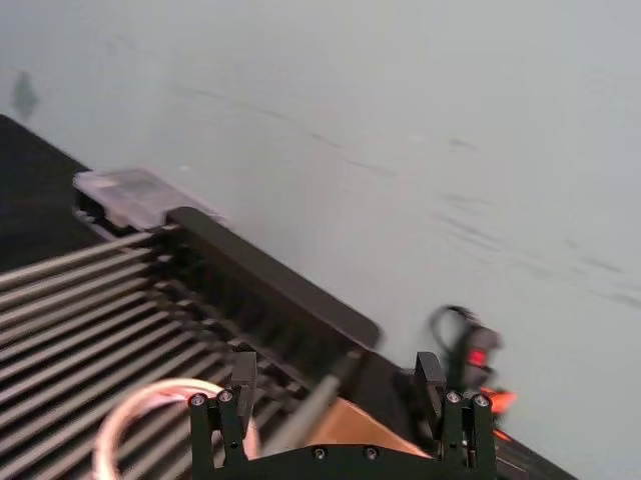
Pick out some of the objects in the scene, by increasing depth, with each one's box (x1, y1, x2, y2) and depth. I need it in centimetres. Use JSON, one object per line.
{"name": "pink ring", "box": [93, 378, 259, 480], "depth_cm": 27.2}
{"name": "brown cardboard box", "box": [306, 398, 429, 457], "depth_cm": 29.2}
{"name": "black roller conveyor", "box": [0, 209, 379, 480], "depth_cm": 30.7}
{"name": "orange plastic object", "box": [481, 387, 517, 414], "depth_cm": 31.1}
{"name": "clear plastic box", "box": [74, 168, 221, 231], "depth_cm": 43.8}

